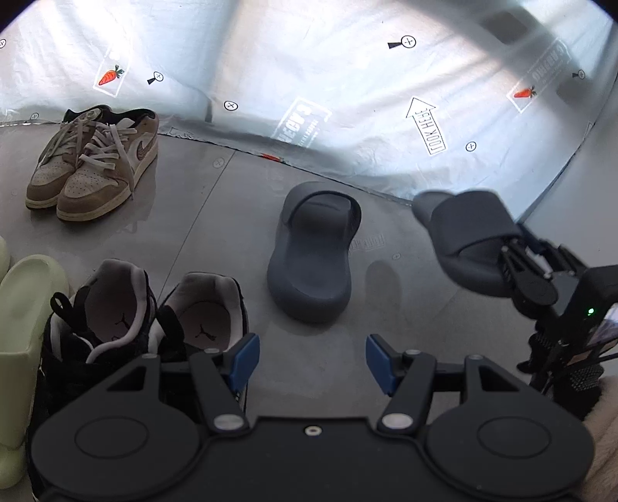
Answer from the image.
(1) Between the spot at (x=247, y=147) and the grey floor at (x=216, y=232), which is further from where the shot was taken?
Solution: spot at (x=247, y=147)
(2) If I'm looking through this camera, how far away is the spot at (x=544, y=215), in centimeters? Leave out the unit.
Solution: 60.6
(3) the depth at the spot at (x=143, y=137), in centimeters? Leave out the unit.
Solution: 34.1
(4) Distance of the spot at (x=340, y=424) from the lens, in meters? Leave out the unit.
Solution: 0.060
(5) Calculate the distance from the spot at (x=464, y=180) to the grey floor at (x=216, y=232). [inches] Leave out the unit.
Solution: 21.7
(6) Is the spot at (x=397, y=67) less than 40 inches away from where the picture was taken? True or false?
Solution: True.
